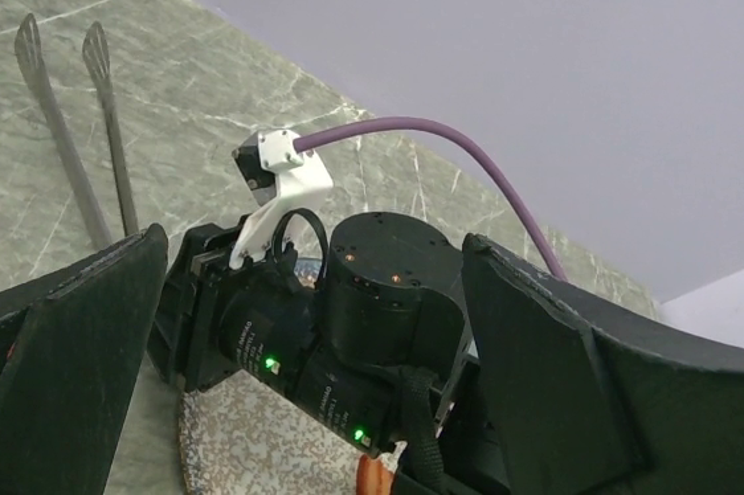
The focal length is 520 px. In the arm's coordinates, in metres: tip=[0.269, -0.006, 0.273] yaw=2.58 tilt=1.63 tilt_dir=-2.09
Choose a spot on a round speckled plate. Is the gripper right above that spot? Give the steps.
Round speckled plate: at (245, 441)
Where the gripper would land: (71, 456)
Error right in the image ~ 0.108 m
Error up in the image ~ 0.027 m
Image right, in the arm's axes = (cos(yaw), sin(yaw)) = (cos(2.58), sin(2.58)) = (-0.846, 0.533)
Image up, in the arm's axes = (-sin(yaw), cos(yaw)) = (-0.533, -0.846)
Move = error right * image right + error up * image up = 0.108 * (-0.846, 0.533) + 0.027 * (-0.533, -0.846) = (-0.106, 0.035) m
New position = tip + move = (0.269, -0.006) + (-0.106, 0.035) = (0.163, 0.029) m
Distance to move = sqrt((-0.106)**2 + 0.035**2) = 0.112 m
Lined up (within 0.02 m)? 0.112 >= 0.02, so no
